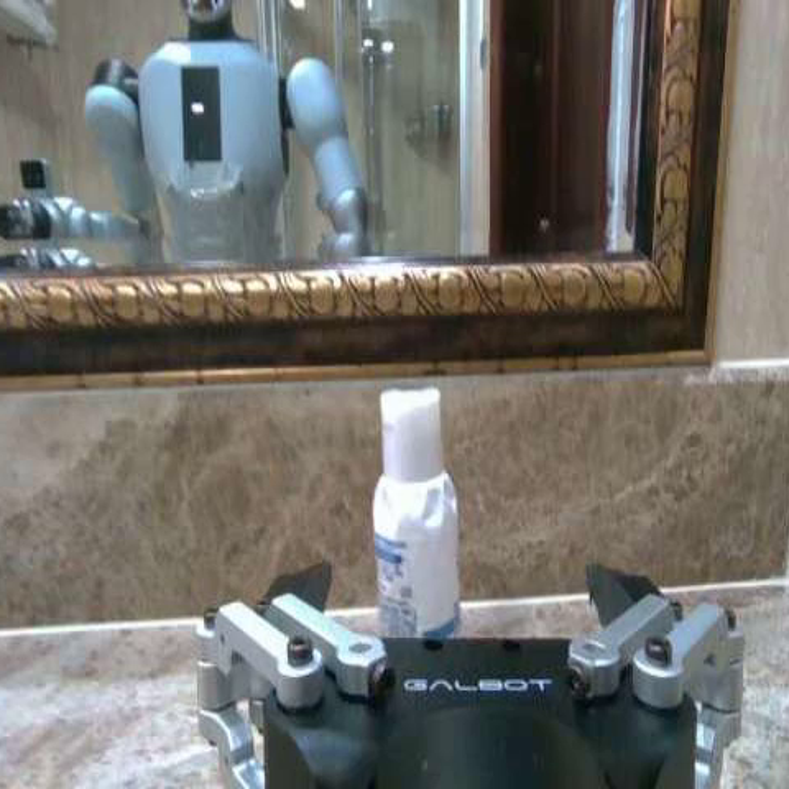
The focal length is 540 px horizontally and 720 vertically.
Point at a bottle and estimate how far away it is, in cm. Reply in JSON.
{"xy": [415, 523], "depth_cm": 22.9}
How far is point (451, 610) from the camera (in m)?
0.241
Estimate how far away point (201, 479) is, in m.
0.353
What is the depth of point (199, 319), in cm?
33.0
